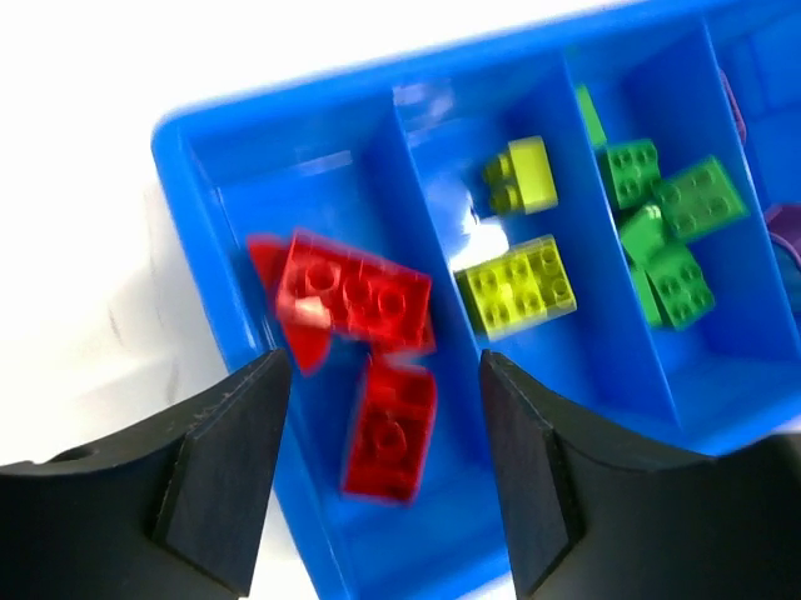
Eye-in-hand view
1. Counting sideways only, which of the red lego at (393, 425) or the green lego at (698, 200) sits farther from the right side of the frame?
the red lego
2. To get the green lego at (698, 200) out of the picture by the longest sideways route, do I slide it right or left?
left
3. Is the list [the green studded square brick at (685, 299), the red lego at (393, 425)] already sorted by image x from smallest to largest, with x growing rightward?
no
4. Suppose the gripper grabbed at its current spot and missed the green studded square brick at (685, 299); from the camera's view, was the miss to the right or left of the green studded square brick at (685, 299)?
left
